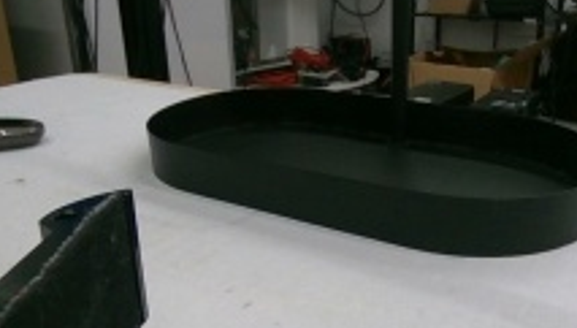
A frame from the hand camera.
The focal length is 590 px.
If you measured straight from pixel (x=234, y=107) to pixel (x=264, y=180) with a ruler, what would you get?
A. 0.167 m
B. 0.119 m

A

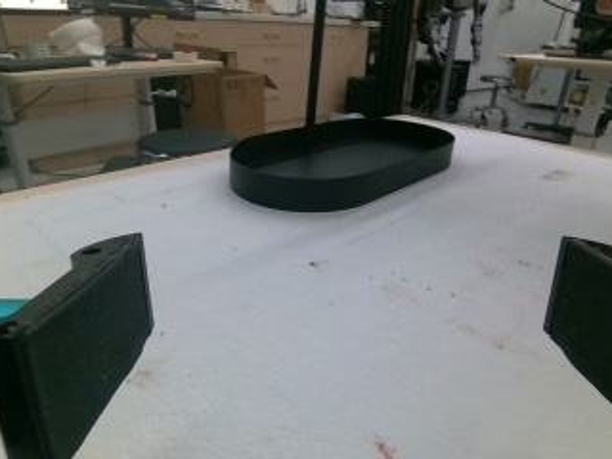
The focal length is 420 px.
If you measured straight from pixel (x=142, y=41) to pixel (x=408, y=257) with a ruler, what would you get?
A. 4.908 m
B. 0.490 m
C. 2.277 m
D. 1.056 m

C

